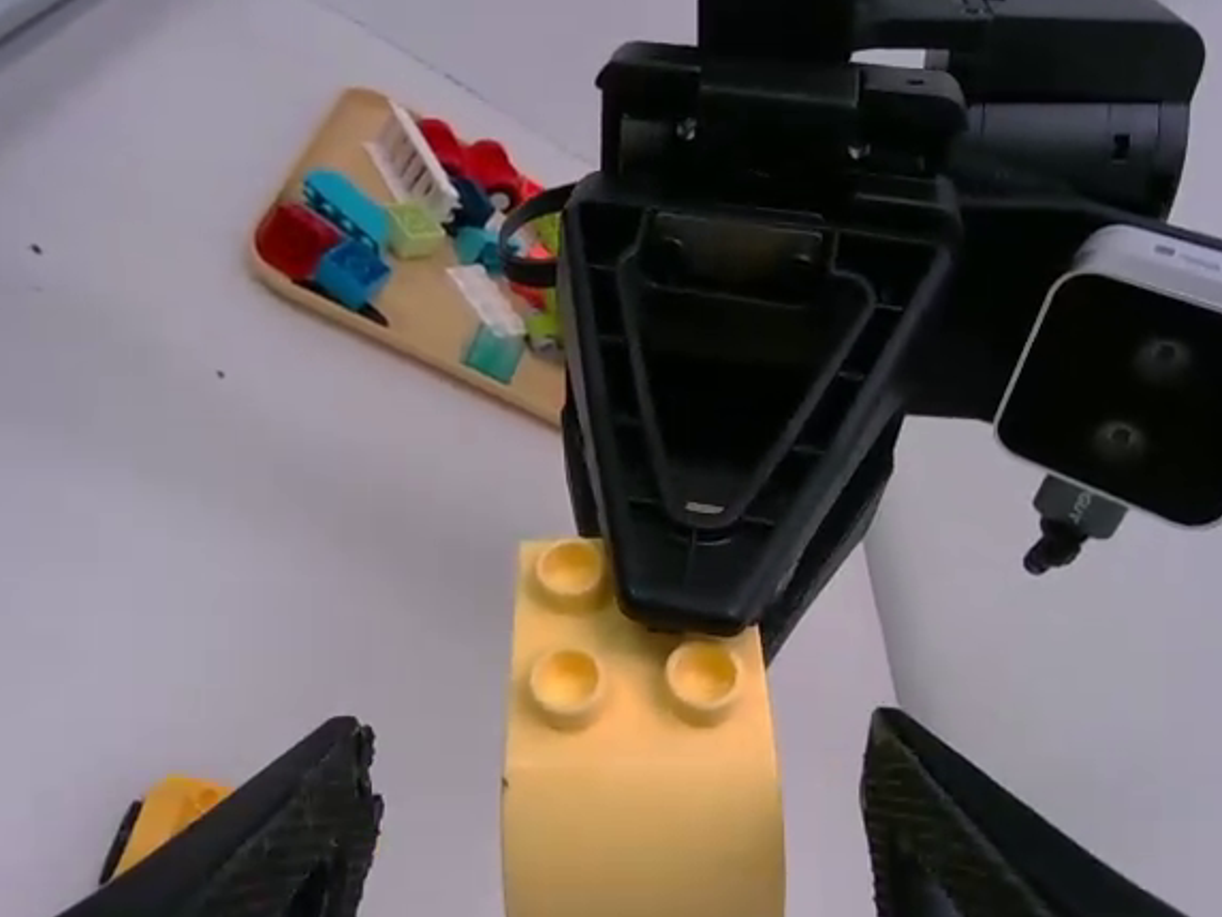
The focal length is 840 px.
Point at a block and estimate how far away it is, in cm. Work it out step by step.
Location: (641, 791)
Edge pixels: (507, 747), (772, 739)
Size in pixels = sqrt((772 - 507)^2 + (747 - 739)^2) = 265 px
Physical size: about 3.0 cm
Distance = focal length * physical size / size in pixels = 840 * 3.0 / 265 = 9.5 cm
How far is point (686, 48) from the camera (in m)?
0.154
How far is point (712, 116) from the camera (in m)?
0.149
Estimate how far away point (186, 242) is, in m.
0.474
